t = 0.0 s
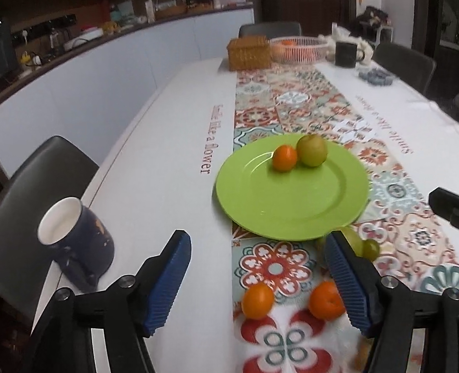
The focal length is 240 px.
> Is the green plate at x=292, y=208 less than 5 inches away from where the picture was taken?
no
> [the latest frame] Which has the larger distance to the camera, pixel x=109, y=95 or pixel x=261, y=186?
pixel x=109, y=95
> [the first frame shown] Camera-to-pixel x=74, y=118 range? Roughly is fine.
approx. 37 inches
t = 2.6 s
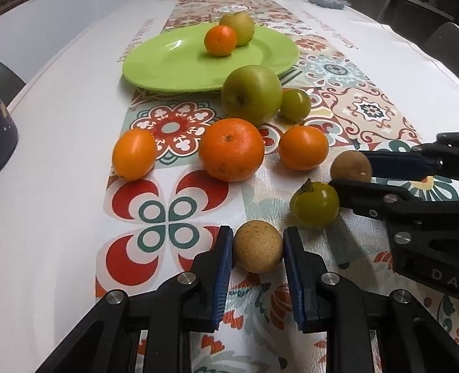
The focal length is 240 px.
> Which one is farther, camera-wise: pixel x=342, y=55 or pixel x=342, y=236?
pixel x=342, y=55
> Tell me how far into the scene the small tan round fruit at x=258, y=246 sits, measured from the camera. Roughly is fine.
approx. 4 inches
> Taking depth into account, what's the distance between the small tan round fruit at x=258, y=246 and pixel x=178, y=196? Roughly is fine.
approx. 3 inches
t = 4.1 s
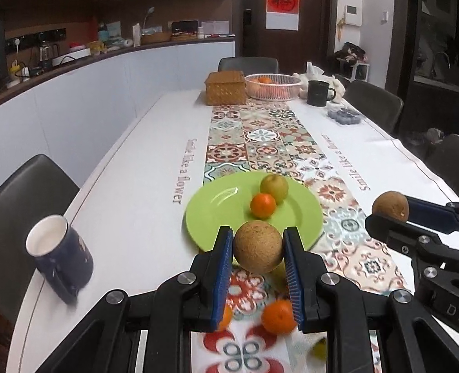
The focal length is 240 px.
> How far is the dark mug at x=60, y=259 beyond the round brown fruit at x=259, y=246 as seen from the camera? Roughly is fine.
approx. 6 inches
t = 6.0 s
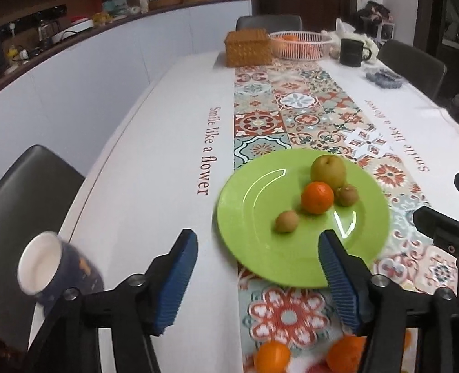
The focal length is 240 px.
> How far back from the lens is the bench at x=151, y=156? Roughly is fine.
approx. 17 inches
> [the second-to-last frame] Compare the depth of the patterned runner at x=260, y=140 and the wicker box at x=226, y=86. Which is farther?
the wicker box
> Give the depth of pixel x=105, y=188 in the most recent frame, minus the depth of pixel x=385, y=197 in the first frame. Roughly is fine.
4 inches
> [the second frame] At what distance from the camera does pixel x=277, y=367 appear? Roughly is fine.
approx. 4 inches
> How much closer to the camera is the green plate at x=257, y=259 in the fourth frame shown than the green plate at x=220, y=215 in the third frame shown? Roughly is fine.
6 inches
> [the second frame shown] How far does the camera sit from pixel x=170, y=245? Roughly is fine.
approx. 5 inches
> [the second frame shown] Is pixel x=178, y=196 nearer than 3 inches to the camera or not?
no
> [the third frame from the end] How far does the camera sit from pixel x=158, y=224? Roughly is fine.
approx. 6 inches
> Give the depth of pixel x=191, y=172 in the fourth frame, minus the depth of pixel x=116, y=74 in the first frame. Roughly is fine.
-35 inches
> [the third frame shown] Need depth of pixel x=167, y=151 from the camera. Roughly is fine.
approx. 24 inches
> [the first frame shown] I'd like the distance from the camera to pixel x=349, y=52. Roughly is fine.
approx. 28 inches
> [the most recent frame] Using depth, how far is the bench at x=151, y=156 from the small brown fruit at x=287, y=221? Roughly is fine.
approx. 11 inches
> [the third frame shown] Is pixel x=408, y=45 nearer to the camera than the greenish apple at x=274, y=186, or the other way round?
the greenish apple at x=274, y=186
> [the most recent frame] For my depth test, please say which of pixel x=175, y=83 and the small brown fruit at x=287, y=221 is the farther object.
pixel x=175, y=83
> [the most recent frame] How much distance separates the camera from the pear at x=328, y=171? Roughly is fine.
approx. 11 inches
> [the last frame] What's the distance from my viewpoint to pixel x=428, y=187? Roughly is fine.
approx. 11 inches
